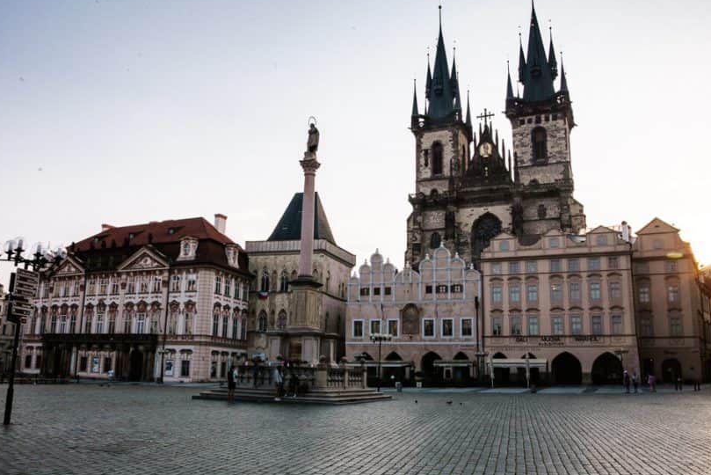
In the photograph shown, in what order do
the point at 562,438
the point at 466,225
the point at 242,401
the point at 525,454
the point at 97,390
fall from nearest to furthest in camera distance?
the point at 525,454, the point at 562,438, the point at 242,401, the point at 97,390, the point at 466,225

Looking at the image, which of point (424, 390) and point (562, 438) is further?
point (424, 390)

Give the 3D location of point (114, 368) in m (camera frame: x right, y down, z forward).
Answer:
(-22.27, 12.08, 56.42)

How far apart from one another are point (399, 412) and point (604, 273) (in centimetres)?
3786

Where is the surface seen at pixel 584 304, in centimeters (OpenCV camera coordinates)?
(1974, 583, 5384)

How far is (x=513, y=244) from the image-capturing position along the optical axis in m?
57.1

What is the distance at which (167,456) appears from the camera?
1065 cm

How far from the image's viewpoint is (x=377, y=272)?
59.8 metres

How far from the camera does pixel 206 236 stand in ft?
193

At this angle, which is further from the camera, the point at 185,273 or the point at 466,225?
the point at 466,225

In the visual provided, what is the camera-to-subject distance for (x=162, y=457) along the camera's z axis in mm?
10463

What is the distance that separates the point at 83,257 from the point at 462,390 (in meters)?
42.9

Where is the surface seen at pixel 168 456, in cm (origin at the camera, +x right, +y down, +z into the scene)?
(-324, 380, 1056)

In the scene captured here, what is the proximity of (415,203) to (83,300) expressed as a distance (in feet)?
125

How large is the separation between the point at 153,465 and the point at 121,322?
173 feet

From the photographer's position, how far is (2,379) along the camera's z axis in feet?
132

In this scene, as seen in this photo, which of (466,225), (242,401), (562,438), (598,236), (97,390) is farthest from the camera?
(466,225)

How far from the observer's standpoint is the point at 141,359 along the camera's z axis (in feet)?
186

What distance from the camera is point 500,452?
1199cm

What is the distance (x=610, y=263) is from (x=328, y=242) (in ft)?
88.9

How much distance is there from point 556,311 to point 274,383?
113ft

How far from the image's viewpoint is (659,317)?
54.1m

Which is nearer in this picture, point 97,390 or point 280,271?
point 97,390
